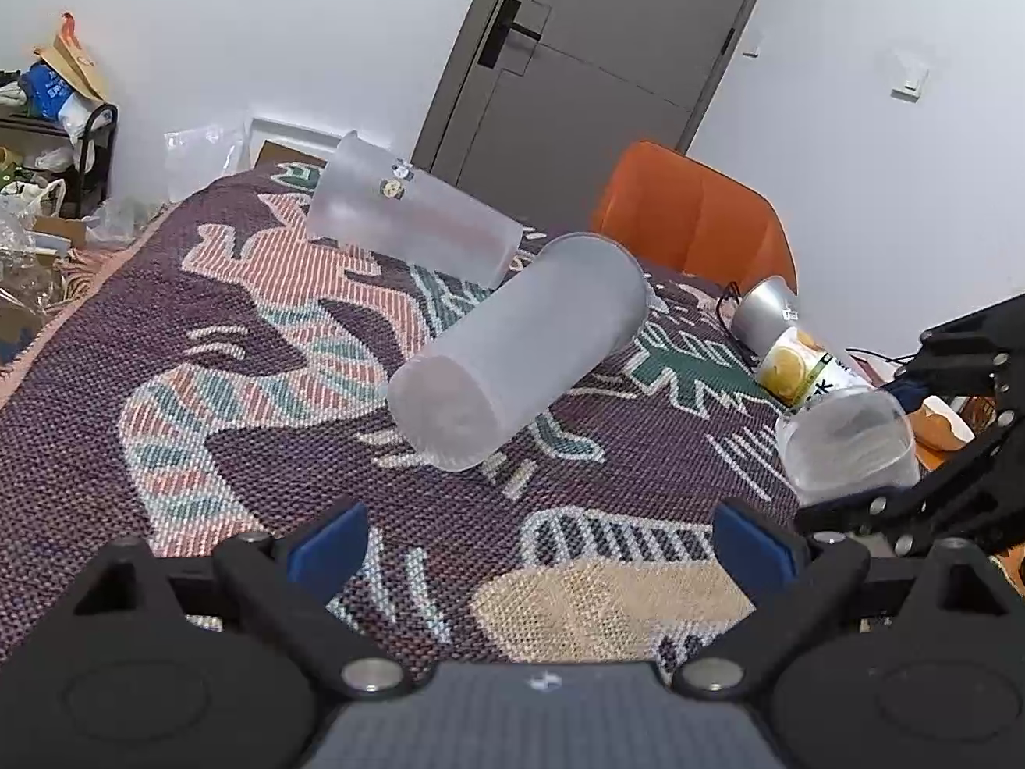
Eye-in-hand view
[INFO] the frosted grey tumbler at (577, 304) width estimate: 0.062 meters
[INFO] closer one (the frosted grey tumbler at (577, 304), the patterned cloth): the patterned cloth
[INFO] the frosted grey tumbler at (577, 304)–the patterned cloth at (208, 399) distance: 0.199 meters
